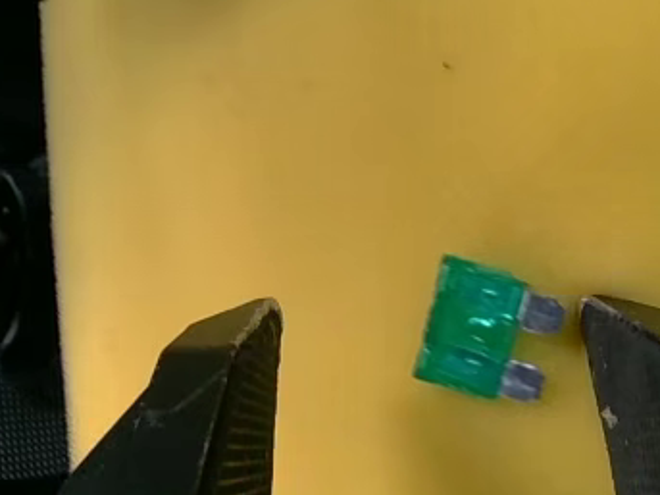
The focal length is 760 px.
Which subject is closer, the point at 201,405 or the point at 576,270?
the point at 201,405

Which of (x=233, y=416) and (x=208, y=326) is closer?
(x=233, y=416)

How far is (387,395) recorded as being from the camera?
11.3 cm

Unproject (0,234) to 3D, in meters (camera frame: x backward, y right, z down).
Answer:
(-0.282, -0.121, -0.005)

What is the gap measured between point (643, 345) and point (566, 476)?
2.0 centimetres

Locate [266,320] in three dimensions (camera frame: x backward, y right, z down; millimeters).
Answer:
(-105, -9, 10)

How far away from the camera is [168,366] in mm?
78

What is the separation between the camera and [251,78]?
0.473ft

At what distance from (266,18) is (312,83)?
2.0cm

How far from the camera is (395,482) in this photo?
110mm

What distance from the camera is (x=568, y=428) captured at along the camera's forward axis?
92 millimetres

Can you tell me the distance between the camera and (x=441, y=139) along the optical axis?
0.111 meters

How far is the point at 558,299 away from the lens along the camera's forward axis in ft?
0.314

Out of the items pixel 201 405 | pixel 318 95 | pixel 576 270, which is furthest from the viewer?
pixel 318 95

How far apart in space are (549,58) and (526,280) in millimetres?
30

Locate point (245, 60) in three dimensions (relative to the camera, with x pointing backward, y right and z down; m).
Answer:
(-0.146, -0.016, -0.036)

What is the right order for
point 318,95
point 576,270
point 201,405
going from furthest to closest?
1. point 318,95
2. point 576,270
3. point 201,405

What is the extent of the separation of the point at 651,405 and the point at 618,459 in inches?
0.61

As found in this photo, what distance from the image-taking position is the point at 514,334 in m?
0.094

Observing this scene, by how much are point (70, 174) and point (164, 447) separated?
138 mm

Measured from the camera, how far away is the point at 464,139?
109 millimetres

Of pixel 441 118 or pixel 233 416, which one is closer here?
pixel 233 416

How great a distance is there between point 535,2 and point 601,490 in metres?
0.064
